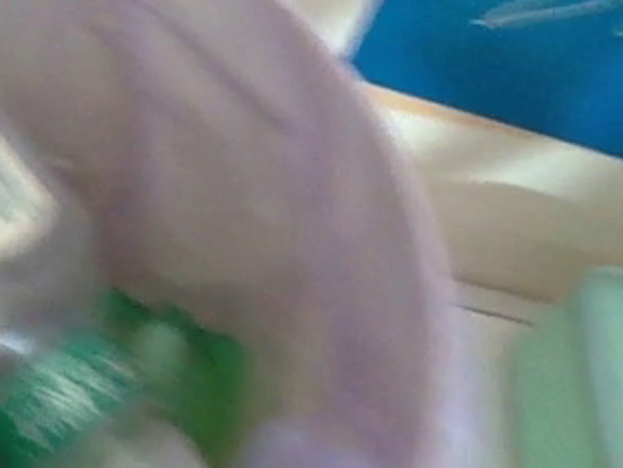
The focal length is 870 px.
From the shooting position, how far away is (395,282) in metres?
0.193

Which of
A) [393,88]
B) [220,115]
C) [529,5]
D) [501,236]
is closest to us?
[220,115]

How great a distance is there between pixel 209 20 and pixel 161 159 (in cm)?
4.5

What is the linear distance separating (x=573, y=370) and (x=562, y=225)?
0.428 ft

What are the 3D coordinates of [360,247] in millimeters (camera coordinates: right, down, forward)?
(11, 3, 205)

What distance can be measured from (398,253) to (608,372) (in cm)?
34.4

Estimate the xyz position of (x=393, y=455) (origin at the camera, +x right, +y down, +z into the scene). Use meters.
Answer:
(0.015, 0.042, 0.165)

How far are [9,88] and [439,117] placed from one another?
31.5 centimetres

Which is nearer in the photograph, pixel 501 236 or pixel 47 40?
pixel 47 40

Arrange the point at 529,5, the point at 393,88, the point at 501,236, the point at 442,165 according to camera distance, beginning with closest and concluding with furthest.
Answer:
the point at 529,5
the point at 393,88
the point at 442,165
the point at 501,236

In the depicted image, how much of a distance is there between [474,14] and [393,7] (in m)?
0.045

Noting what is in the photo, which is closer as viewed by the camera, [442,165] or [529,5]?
[529,5]

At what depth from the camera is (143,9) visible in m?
0.243

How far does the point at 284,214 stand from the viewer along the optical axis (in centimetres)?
22.7

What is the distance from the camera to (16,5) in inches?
10.15

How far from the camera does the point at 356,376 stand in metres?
0.192

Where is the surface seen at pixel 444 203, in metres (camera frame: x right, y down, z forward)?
(0.089, -0.021, 0.592)

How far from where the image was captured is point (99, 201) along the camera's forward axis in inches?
10.83

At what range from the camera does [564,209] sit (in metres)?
0.598

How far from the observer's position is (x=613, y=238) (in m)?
0.620

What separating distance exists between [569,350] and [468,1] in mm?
212

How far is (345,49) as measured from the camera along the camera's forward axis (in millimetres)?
494

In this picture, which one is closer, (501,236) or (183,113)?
(183,113)
